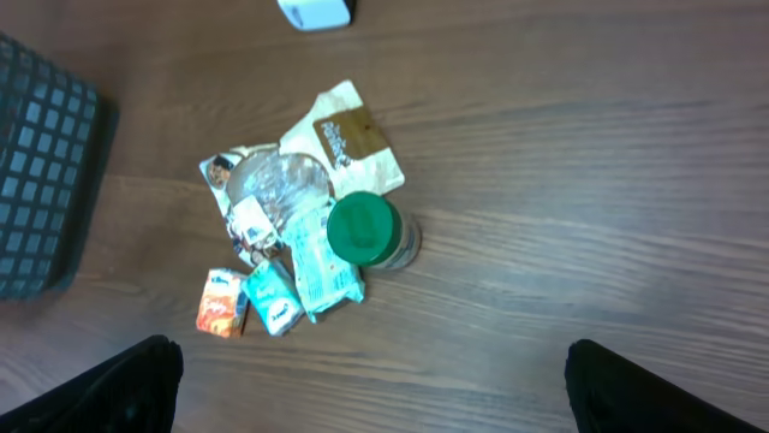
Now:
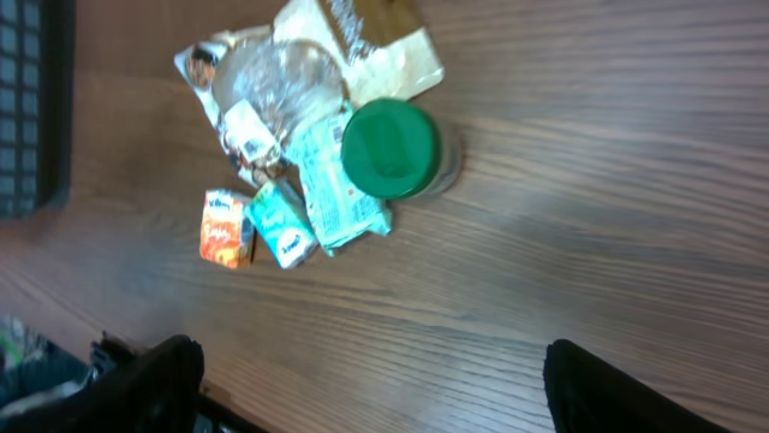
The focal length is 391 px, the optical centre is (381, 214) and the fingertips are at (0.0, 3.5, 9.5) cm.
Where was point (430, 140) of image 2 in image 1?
[392, 220]
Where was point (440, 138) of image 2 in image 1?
[400, 219]
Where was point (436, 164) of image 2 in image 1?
[397, 238]
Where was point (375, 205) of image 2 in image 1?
[351, 276]
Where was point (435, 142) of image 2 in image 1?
[395, 221]
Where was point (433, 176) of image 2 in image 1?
[395, 247]
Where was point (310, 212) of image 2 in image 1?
[298, 284]
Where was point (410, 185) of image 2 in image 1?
[377, 252]
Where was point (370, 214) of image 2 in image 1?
[348, 283]
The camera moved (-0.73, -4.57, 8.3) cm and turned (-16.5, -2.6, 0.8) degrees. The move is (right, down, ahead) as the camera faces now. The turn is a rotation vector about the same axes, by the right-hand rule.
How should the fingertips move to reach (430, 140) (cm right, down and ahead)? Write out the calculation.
Match in image 1: (392, 220)
Lens distortion: small
Without the rotation = (392, 220) rotated by (16.5, 2.6, -0.8) degrees = (410, 104)
Disparity in y = 104 − 140 = -36 px
Pixels from centre = 104 − 214 = -110 px
Depth = (focal length × move down − pixels from centre × move ahead) / disparity = (391 × (-4.57) − (-110) × 8.3) / (-36) = (-1786.87 − (-913)) / (-36) = -873.87 / (-36) = 24.3 cm
Right of the camera = (x − centre x) × depth / focal length = (430 − 381) × 24.3 / 391 = 3.0 cm
Down from the camera = (y − centre y) × depth / focal length = (140 − 214) × 24.3 / 391 = -4.6 cm
From the fingertips = (right, down, depth) − fingertips = (3.0, -4.6, 24.3) − (0.0, 3.5, 9.5) = (3.0, -8.1, 14.8) cm
Between the fingers? no
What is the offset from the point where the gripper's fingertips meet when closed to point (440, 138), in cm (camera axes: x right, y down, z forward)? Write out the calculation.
Match in image 1: (400, 219)
Lens distortion: small
Without the rotation = (400, 219) rotated by (16.5, 2.6, -0.8) degrees = (418, 103)
Disparity in y = 103 − 138 = -35 px
Pixels from centre = 103 − 214 = -111 px
Depth = (focal length × move down − pixels from centre × move ahead) / disparity = (391 × (-4.57) − (-111) × 8.3) / (-35) = (-1786.87 − (-921.3)) / (-35) = -865.57 / (-35) = 24.7 cm
Right of the camera = (x − centre x) × depth / focal length = (440 − 381) × 24.7 / 391 = 3.7 cm
Down from the camera = (y − centre y) × depth / focal length = (138 − 214) × 24.7 / 391 = -4.8 cm
From the fingertips = (right, down, depth) − fingertips = (3.7, -4.8, 24.7) − (0.0, 3.5, 9.5) = (3.7, -8.3, 15.2) cm
Between the fingers? no
